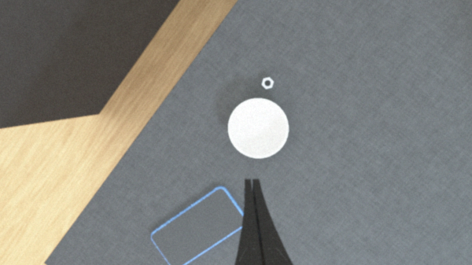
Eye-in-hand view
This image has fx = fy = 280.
Distance from the fingertips to the bowl at pixel (258, 128): 30.4 centimeters.
Measured at the fingertips, my distance to the phone at pixel (198, 228) is 36.4 centimeters.
For the jaws to reach the nut at pixel (264, 80), they need to travel 4.0 centimeters to the right, 0.7 centimeters up and 30.3 centimeters forward.
